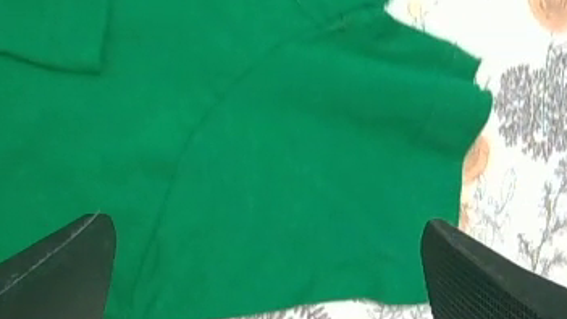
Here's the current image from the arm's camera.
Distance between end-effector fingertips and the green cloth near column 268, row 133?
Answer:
162 mm.
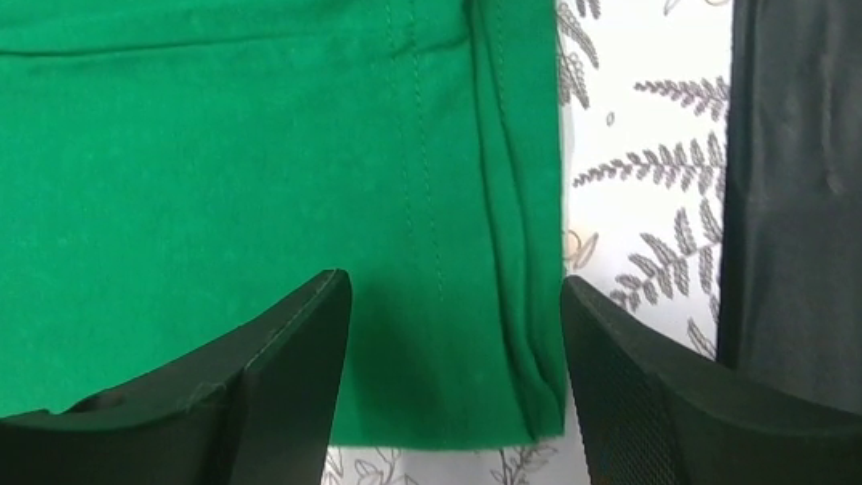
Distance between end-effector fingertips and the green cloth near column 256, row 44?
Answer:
79 mm.
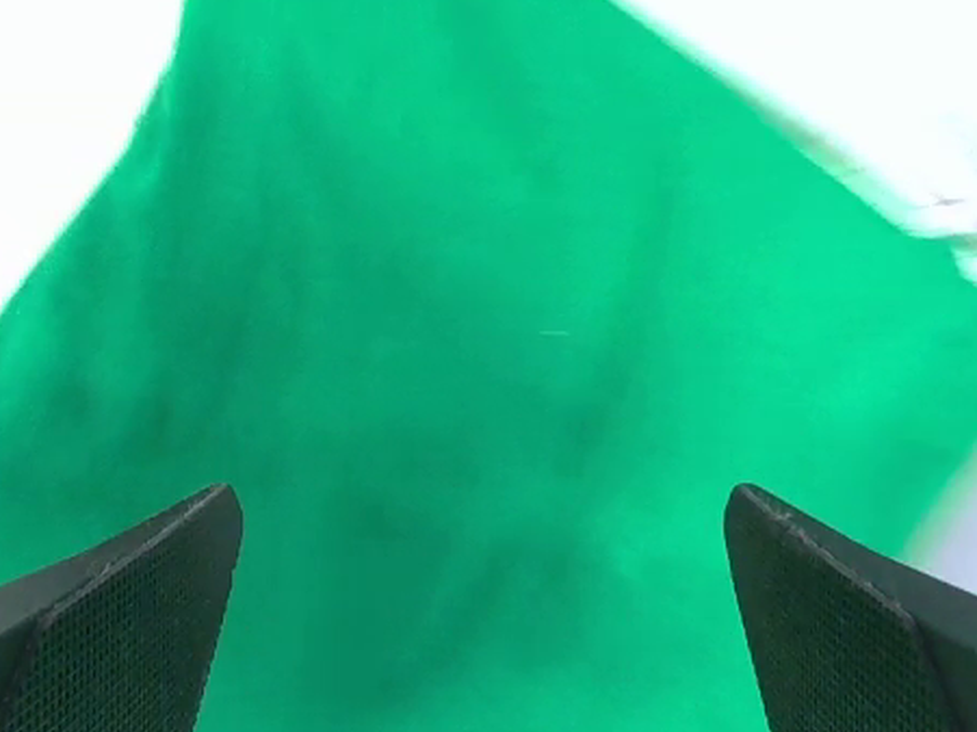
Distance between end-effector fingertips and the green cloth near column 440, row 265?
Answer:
81 mm.
